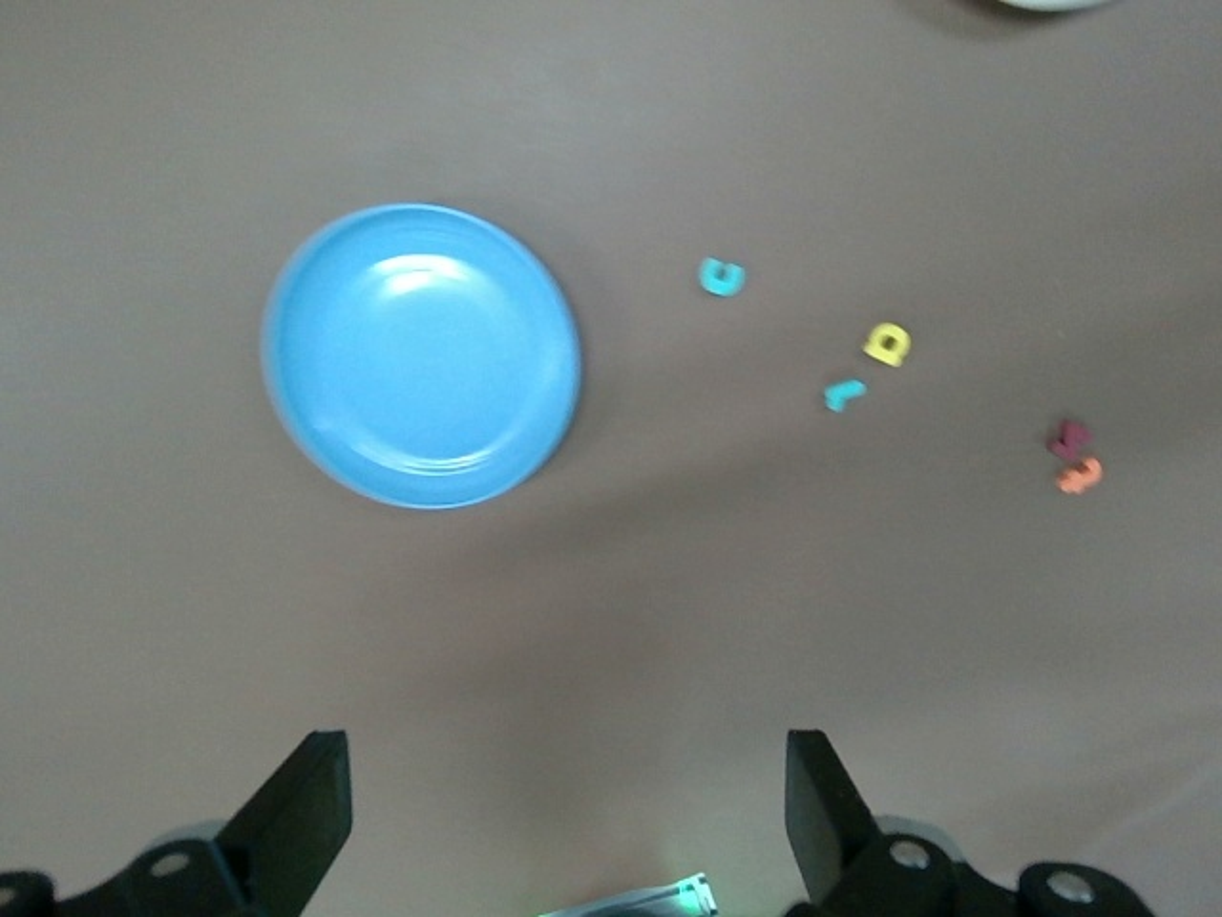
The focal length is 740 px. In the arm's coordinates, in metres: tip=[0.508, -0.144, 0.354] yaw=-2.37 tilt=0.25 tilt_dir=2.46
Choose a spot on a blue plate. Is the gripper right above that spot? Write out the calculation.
Blue plate: pixel (422, 358)
Going straight down, the gripper lands at: (585, 384)
Error right in the image ≈ -0.107 m
Error up in the image ≈ 0.022 m
Image right, in the arm's axes = (cos(yaw), sin(yaw)) = (cos(-2.37), sin(-2.37)) = (-0.717, -0.697)
Image up, in the arm's axes = (-sin(yaw), cos(yaw)) = (0.697, -0.717)
Move = error right × image right + error up × image up = -0.107 × (-0.717, -0.697) + 0.022 × (0.697, -0.717) = (0.092, 0.059) m
Target = tip + move = (0.508, -0.144) + (0.092, 0.059) = (0.600, -0.085) m
Distance to move = √(0.092² + 0.059²) = 0.109 m
Lined up (within 0.02 m)? 0.109 ≥ 0.02, so no
